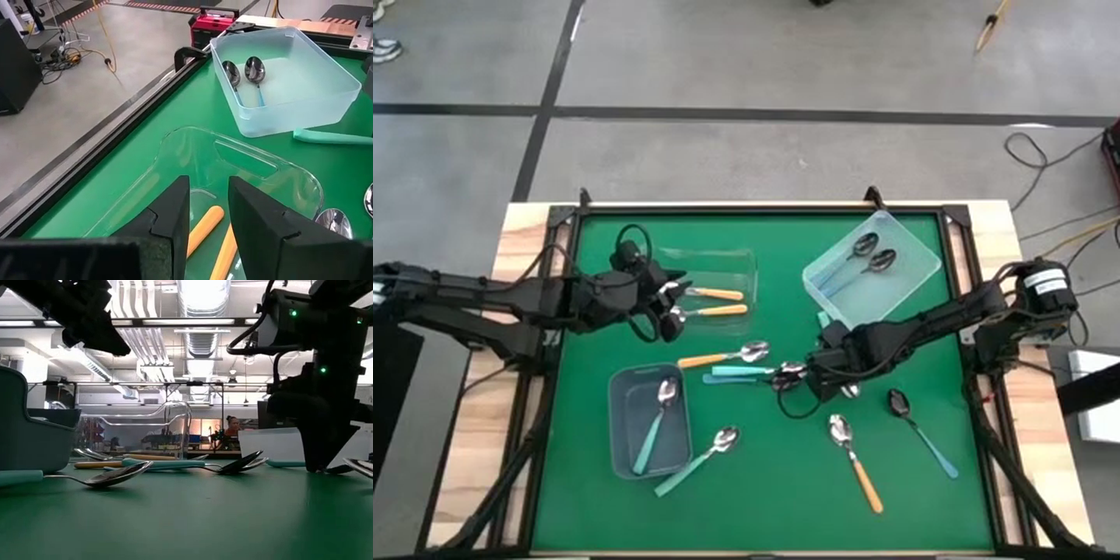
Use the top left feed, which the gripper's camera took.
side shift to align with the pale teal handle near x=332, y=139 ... Right: 8 inches
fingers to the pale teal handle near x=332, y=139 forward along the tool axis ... 10 inches
